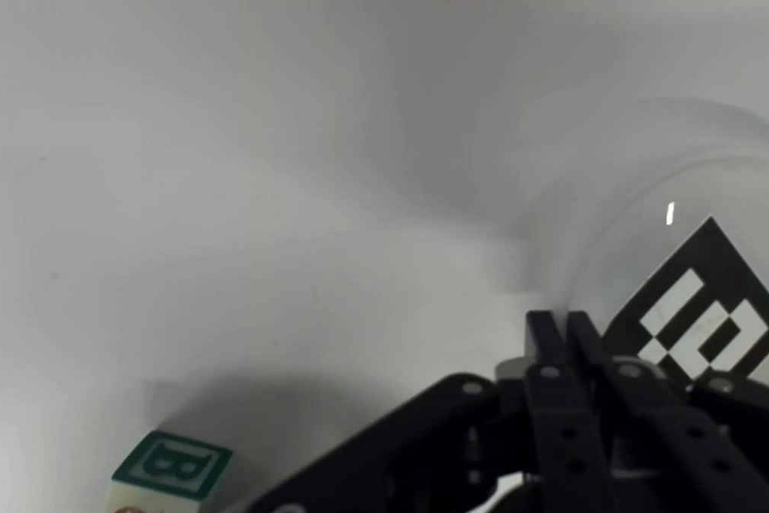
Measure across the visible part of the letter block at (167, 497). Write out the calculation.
Actual span ≈ 2.9 cm
Edges: (111, 482), (200, 507)
Span in pixels = √((200 − 111)² + (507 − 482)²) = 92 px
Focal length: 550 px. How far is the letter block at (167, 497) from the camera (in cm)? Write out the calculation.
Depth = focal length × actual span ÷ span in pixels = 550 × 2.9 ÷ 92 = 17.3 cm
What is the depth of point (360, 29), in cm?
16.8
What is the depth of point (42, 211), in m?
0.180
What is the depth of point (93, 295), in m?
0.190
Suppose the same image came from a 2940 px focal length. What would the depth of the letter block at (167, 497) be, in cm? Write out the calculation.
Depth = focal length × actual span ÷ span in pixels = 2940 × 2.9 ÷ 92 = 92.7 cm
